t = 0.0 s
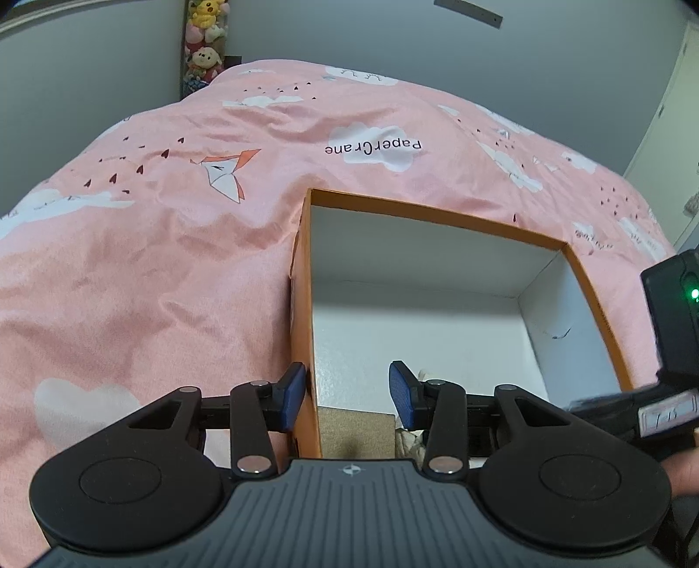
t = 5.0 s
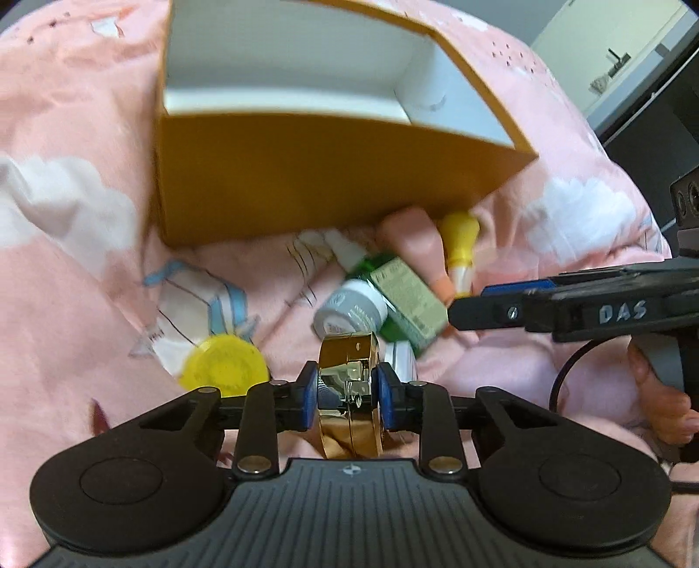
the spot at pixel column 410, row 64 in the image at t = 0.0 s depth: 61.7 inches.
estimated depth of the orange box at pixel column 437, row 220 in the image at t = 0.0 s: 10.6 inches.
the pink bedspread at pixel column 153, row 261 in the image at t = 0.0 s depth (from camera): 9.0 inches.
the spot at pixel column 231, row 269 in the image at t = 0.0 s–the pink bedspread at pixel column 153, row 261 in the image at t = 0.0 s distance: 3.0 inches.
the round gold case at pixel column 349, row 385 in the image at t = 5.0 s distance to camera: 5.1 inches.
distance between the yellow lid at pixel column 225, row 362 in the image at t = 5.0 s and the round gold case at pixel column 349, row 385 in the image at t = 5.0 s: 3.3 inches.
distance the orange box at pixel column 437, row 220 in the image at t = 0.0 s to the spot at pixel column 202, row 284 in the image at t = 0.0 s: 8.1 inches.
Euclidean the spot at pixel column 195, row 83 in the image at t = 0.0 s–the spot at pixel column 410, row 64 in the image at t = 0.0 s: 50.5 inches.
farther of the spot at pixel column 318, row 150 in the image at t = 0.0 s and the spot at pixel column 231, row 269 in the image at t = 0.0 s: The spot at pixel column 318, row 150 in the image at t = 0.0 s.
